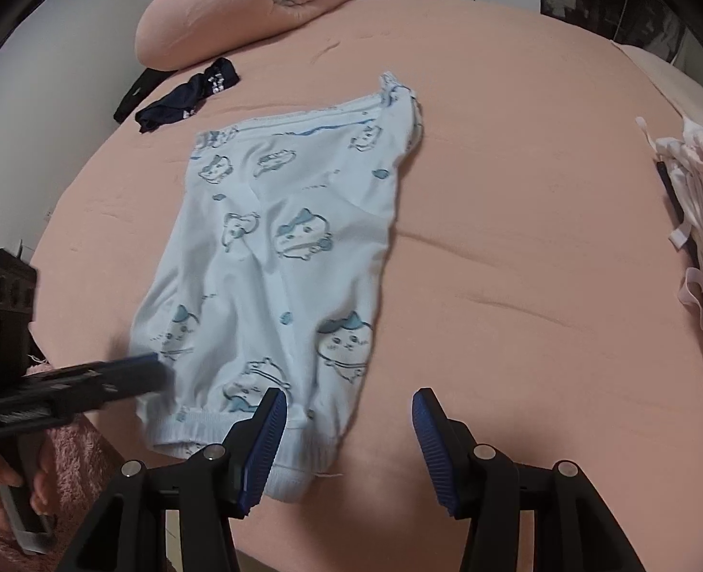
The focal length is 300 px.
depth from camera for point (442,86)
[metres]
0.309
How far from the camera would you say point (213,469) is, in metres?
0.063
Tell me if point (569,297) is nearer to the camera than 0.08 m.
no
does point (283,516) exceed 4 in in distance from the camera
yes
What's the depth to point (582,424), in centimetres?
13.1
